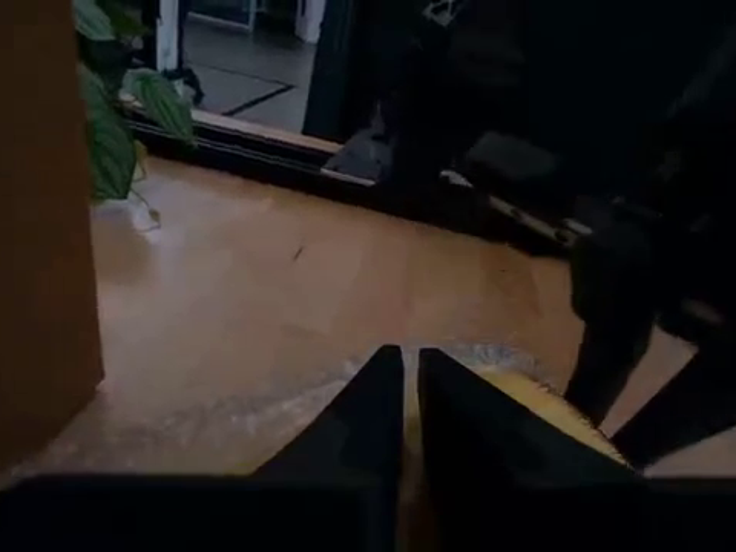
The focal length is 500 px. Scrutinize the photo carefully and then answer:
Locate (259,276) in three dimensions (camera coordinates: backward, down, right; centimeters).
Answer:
(-30.0, 0.1, -6.5)

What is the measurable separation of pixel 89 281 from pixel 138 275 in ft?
0.340

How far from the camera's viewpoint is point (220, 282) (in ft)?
0.939

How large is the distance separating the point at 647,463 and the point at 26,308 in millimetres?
199

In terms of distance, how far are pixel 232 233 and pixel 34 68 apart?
21.1cm

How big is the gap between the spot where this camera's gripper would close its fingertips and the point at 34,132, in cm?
12.0

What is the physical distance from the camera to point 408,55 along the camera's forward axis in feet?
1.306

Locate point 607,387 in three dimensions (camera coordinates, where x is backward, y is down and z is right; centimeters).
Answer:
(-16.2, 3.6, 7.8)

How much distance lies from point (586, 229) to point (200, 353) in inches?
6.82

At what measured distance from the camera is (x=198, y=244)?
12.50 inches

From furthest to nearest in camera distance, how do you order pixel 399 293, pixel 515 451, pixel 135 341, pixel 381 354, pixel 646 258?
pixel 399 293 → pixel 135 341 → pixel 646 258 → pixel 381 354 → pixel 515 451

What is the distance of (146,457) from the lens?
177 millimetres

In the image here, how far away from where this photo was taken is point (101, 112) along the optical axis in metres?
0.302

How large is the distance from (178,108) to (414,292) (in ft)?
0.680

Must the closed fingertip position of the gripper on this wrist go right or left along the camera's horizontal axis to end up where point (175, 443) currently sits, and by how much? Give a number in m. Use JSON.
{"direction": "left", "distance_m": 0.081}

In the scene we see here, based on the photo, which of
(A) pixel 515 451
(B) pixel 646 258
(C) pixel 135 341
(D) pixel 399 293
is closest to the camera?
(A) pixel 515 451

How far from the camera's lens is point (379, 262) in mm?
347

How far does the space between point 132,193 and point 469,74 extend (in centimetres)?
26.8

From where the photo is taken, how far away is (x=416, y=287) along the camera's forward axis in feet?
1.075

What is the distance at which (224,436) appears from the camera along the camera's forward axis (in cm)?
19.2

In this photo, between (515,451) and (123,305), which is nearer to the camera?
(515,451)

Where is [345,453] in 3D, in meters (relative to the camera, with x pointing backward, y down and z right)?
(-0.061, 0.022, -0.003)

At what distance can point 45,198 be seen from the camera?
0.144m

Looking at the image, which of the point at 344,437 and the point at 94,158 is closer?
the point at 344,437

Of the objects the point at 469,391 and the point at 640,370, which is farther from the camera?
the point at 640,370

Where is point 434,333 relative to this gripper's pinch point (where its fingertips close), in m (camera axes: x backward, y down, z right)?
(-0.176, 0.013, 0.030)

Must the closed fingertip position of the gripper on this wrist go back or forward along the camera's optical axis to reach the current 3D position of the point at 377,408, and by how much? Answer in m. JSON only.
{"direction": "back", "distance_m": 0.036}
